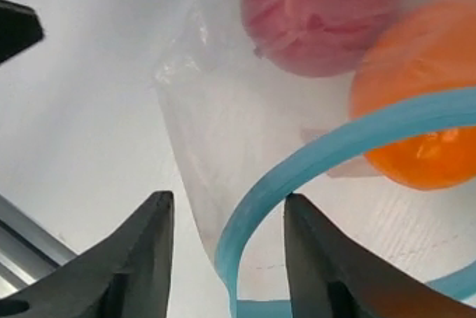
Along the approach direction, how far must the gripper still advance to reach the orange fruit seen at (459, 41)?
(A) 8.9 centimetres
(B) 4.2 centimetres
A

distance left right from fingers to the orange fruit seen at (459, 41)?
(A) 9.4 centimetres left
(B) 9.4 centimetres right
B

